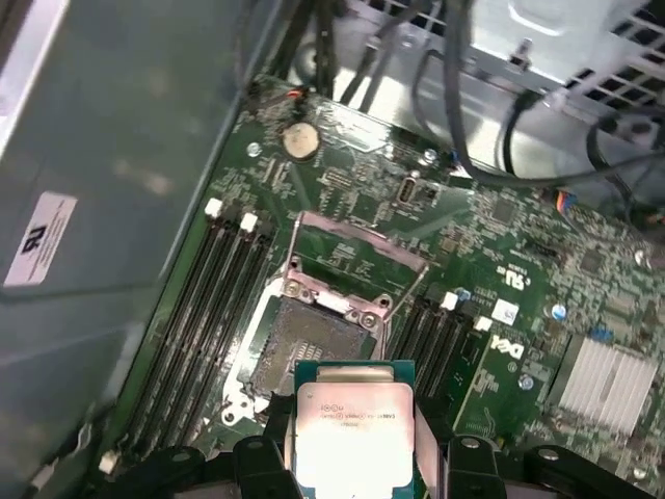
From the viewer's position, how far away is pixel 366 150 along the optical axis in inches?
9.37

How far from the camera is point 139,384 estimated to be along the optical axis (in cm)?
23.4

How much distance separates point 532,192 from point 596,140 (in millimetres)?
43

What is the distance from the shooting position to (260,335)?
0.767 ft

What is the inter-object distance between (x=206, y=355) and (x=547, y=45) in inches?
8.68

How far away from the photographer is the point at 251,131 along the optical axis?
9.36 inches

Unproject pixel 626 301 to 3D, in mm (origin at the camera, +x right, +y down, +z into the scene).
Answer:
(171, 27, 236)

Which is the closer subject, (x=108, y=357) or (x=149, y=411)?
(x=108, y=357)

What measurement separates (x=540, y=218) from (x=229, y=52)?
191mm

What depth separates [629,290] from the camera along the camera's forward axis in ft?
0.775

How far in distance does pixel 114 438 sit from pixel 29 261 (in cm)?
15.2

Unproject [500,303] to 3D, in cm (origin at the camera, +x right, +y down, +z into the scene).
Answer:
(9.7, 2.7, 23.6)

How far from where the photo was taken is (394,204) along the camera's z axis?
0.237 m

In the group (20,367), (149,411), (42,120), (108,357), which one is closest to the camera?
(42,120)

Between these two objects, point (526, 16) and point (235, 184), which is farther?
point (235, 184)

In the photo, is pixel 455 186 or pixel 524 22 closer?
pixel 524 22

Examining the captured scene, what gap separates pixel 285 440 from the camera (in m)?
0.119

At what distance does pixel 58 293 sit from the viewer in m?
0.145

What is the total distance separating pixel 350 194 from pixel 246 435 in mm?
150

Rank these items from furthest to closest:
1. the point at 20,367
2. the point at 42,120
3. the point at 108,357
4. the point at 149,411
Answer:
the point at 149,411, the point at 108,357, the point at 20,367, the point at 42,120

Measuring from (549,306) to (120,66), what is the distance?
0.236 meters

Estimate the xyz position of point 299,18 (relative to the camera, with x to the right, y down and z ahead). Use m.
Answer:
(-0.019, -0.148, 0.254)

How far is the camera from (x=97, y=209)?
147 millimetres
